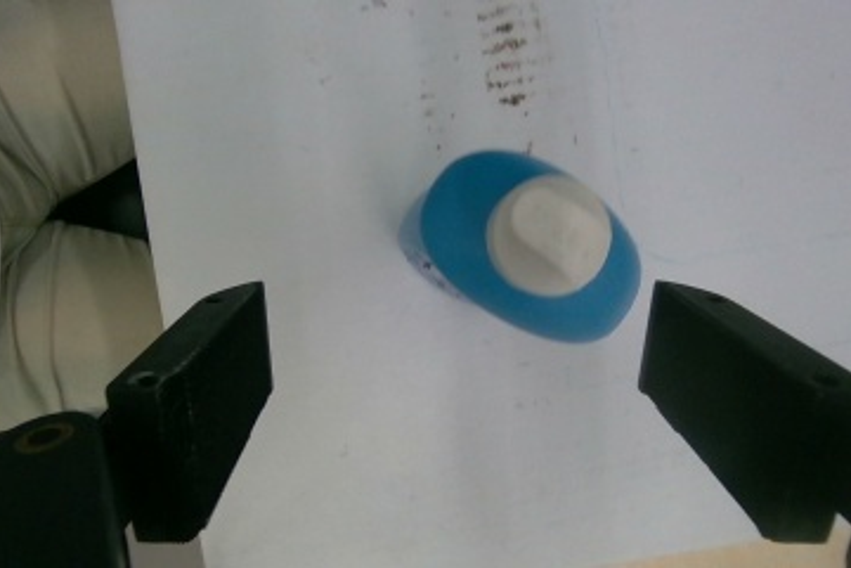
What is the distance between the camera and the white cap (millimeters)? No need to be exact. Spell it out.
one hundred forty-one millimetres
Does the white cap fit in 20 millimetres of space side to side?
no
